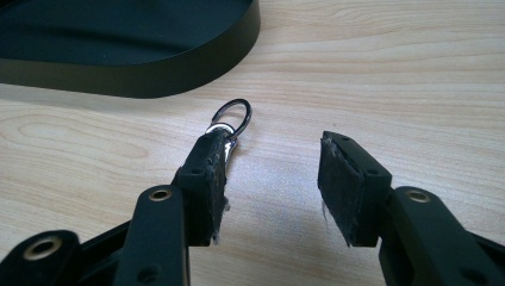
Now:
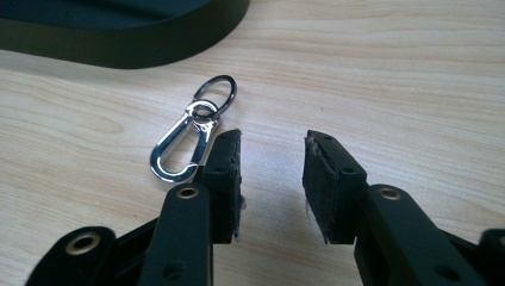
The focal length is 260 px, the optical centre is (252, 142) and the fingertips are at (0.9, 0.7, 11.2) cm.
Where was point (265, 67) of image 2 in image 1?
[277, 88]
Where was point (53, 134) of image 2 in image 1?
[85, 161]
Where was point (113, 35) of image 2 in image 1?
[138, 69]
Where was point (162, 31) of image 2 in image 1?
[181, 62]
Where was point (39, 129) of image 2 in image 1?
[74, 157]
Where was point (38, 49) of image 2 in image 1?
[72, 85]
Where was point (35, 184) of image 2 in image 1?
[71, 207]
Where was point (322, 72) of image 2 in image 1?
[332, 89]
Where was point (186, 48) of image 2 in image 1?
[203, 75]
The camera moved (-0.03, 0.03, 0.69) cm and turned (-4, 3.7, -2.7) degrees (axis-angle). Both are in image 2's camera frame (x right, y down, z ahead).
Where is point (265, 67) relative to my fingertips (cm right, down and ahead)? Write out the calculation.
Same point in image 1: (277, 88)
Lens distortion: small
Without the rotation = (277, 88) rotated by (4, -3.7, 2.7) degrees = (263, 70)
Disparity in y = 70 - 67 = 3 px, too small to triangulate
Estimated depth ≈ 16.2 cm
Right of the camera = (x - centre x) · depth / focal length = (265 - 252) · 16.2 / 260 = 0.8 cm
Down from the camera = (y - centre y) · depth / focal length = (67 - 142) · 16.2 / 260 = -4.7 cm
From the fingertips = (right, down, depth) - fingertips = (0.8, -4.7, 16.2) - (0.9, 0.7, 11.2) = (-0.1, -5.4, 5.0) cm
If I closed now, would that point be between the fingertips? no
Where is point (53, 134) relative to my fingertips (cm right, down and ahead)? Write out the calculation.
Same point in image 1: (85, 161)
Lens distortion: small
Without the rotation = (85, 161) rotated by (4, -3.7, 2.7) degrees = (60, 135)
Disparity in x = 60 - 53 = 7 px, too small to triangulate
Estimated depth ≈ 14.3 cm
Right of the camera ≈ -11.1 cm
Down from the camera ≈ -0.5 cm
From the fingertips = (right, down, depth) - fingertips = (-11.1, -0.5, 14.3) - (0.9, 0.7, 11.2) = (-12.0, -1.2, 3.1) cm
If I closed now, would that point be between the fingertips? no
